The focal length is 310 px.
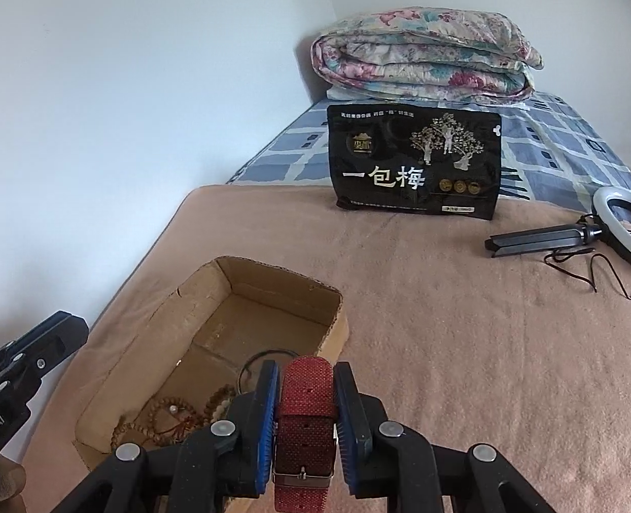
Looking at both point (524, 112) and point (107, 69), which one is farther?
point (524, 112)

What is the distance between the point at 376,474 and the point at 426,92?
1058mm

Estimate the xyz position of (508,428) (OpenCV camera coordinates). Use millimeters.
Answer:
(170, 142, 201)

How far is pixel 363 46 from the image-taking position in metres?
0.818

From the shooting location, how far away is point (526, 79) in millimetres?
691

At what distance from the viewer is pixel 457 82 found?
801 millimetres

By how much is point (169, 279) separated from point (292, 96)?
2.423 ft

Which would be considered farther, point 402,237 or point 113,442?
point 402,237

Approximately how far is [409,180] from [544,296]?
228mm

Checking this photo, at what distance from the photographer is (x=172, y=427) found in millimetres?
248

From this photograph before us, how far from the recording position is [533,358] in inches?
9.48

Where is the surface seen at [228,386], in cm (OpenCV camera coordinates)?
(-8.5, 12.6, 27.7)

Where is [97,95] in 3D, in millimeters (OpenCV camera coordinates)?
(-328, -260, 347)

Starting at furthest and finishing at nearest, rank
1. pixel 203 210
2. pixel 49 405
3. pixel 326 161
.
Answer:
pixel 326 161
pixel 203 210
pixel 49 405

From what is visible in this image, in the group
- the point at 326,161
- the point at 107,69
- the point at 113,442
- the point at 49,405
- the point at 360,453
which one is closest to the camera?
the point at 360,453

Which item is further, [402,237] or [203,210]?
[203,210]

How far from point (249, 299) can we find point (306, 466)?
0.287m

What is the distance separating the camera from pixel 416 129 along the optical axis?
1.212 feet

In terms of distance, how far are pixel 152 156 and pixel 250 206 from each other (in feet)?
0.672

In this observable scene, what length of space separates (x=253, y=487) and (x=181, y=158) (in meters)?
0.597

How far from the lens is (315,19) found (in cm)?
96.5

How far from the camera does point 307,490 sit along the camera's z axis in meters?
0.082

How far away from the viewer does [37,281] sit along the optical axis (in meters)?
0.303
